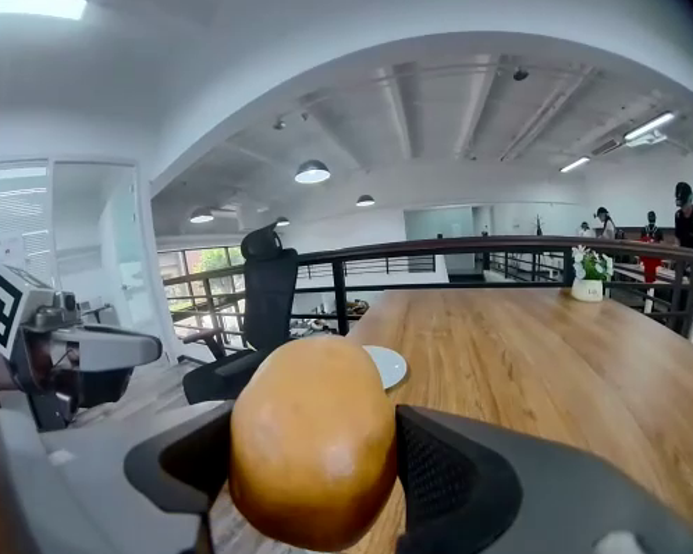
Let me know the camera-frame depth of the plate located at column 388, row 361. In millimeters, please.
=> The depth is 371 millimeters.
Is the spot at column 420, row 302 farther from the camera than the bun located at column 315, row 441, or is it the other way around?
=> The spot at column 420, row 302, by depth.
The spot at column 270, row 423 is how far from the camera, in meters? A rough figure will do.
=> 0.06 meters, roughly.
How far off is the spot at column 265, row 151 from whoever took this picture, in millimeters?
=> Approximately 3982 millimeters.
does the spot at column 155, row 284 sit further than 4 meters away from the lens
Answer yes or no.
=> no
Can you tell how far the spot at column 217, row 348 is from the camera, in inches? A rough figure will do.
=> 40 inches.
